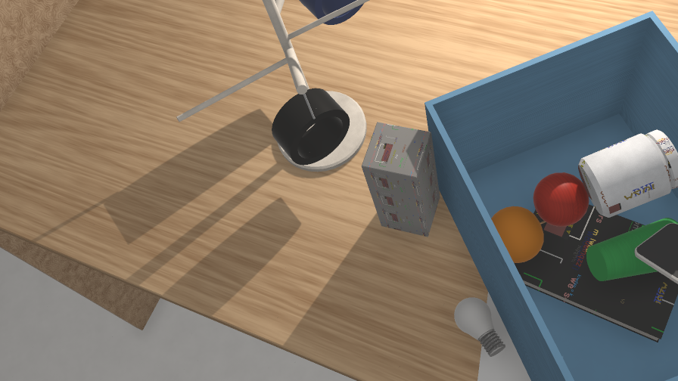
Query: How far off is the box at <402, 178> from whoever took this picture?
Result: 84.1 cm
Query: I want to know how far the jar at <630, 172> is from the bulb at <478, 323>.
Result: 26.5 cm
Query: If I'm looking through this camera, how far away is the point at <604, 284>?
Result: 89.5 cm
